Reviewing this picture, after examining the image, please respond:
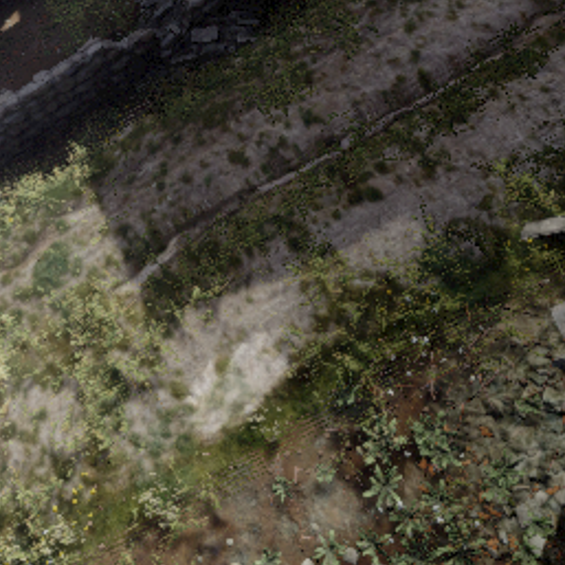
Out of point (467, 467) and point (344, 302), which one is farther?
point (344, 302)

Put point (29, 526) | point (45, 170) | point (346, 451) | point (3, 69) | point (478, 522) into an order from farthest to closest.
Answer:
point (3, 69) > point (45, 170) > point (29, 526) > point (346, 451) > point (478, 522)

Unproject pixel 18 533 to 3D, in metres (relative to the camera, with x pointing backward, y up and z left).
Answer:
(-7.09, -2.38, 2.57)

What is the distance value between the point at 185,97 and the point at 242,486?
465 cm

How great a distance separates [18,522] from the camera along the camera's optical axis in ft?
23.4

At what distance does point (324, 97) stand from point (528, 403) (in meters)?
4.06

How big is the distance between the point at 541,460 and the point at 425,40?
4.73m

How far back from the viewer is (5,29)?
35.5ft

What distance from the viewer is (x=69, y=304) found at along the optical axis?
802cm

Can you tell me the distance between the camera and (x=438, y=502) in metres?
6.12

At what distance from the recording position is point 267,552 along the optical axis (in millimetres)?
6350

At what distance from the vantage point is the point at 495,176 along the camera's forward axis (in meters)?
7.03

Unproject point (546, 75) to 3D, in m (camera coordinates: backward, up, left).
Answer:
(-7.33, 2.22, -2.79)

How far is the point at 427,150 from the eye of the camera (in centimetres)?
742

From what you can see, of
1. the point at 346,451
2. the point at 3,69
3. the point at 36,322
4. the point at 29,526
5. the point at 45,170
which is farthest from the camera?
the point at 3,69

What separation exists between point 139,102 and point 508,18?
4.76 m

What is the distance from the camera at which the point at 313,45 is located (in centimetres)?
849

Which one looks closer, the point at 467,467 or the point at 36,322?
the point at 467,467

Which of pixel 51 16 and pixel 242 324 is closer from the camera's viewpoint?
pixel 242 324

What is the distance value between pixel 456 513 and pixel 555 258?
8.06ft

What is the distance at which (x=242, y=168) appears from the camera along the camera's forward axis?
8.09 metres

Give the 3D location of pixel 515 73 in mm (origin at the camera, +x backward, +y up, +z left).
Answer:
(-7471, 2291, -2514)

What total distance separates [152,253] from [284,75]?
8.78ft
